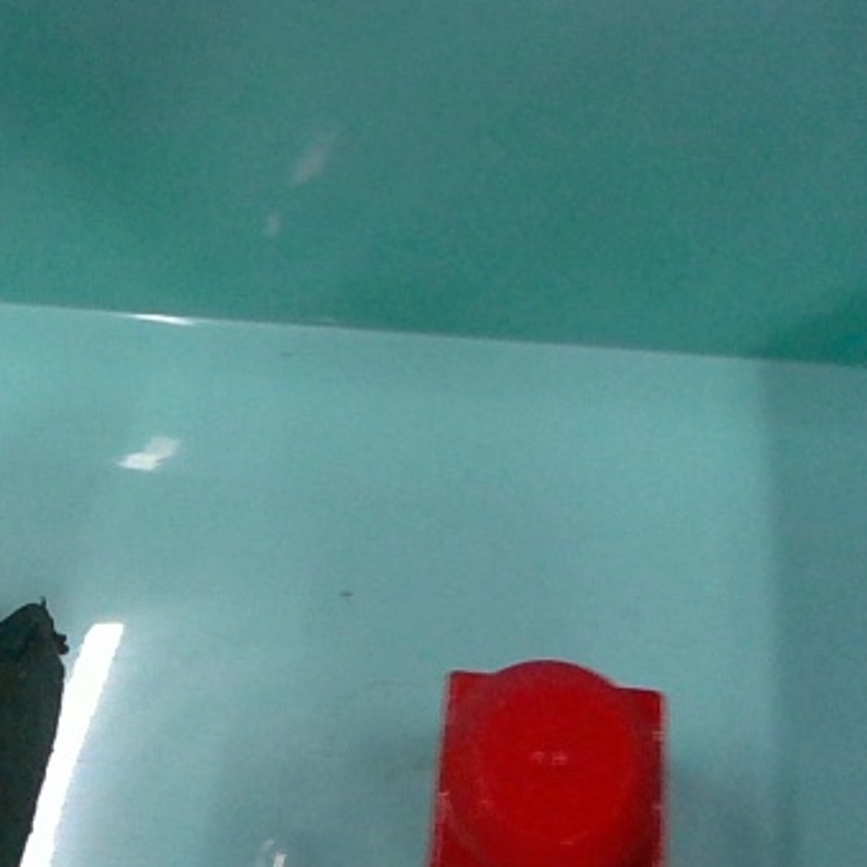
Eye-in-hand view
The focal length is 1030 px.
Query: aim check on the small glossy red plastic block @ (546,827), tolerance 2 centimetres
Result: Nope.
